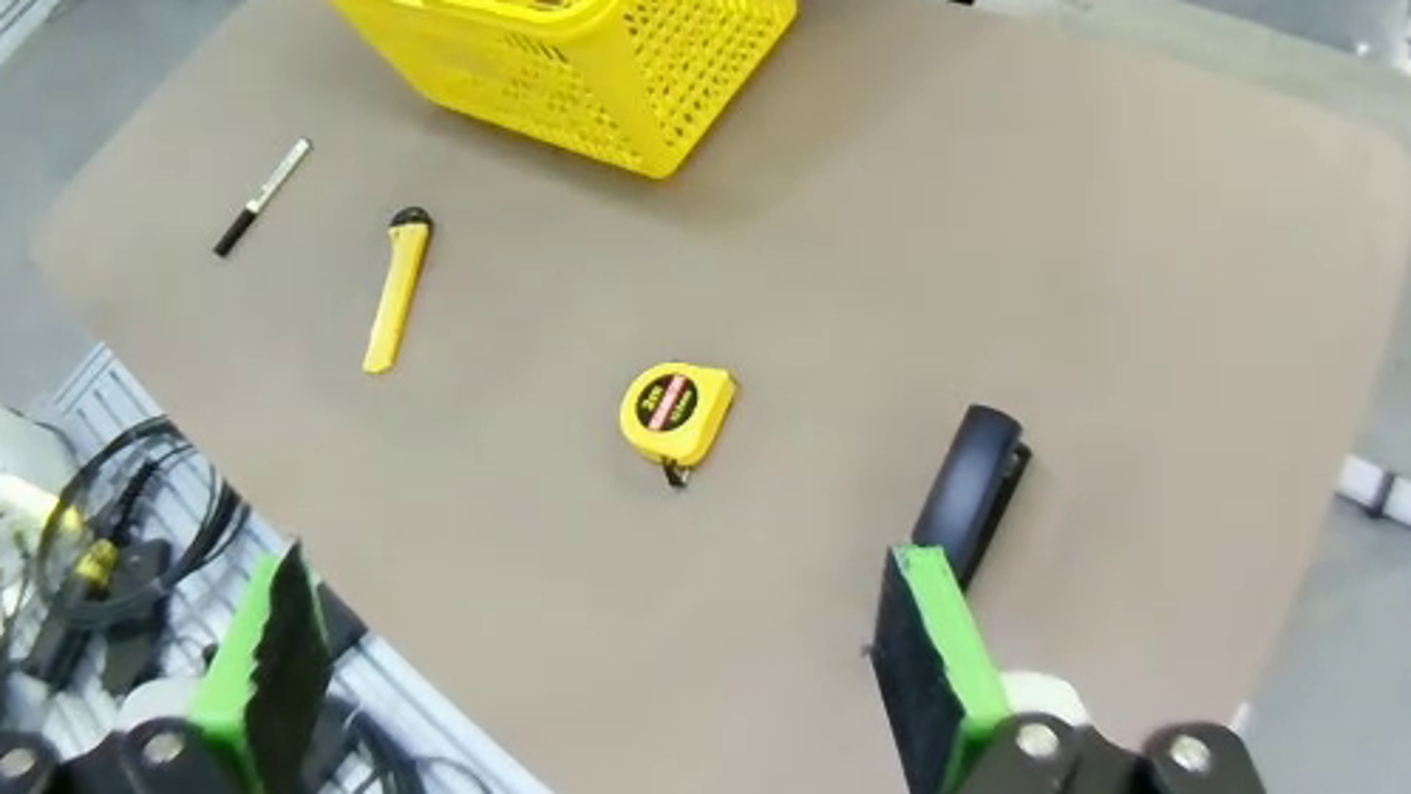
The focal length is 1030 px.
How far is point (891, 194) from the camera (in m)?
0.646
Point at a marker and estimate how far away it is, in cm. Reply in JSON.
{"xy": [293, 157], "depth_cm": 102.6}
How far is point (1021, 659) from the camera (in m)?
0.445
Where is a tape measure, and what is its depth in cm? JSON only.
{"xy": [672, 412], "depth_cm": 58.3}
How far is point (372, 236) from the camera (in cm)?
90.0
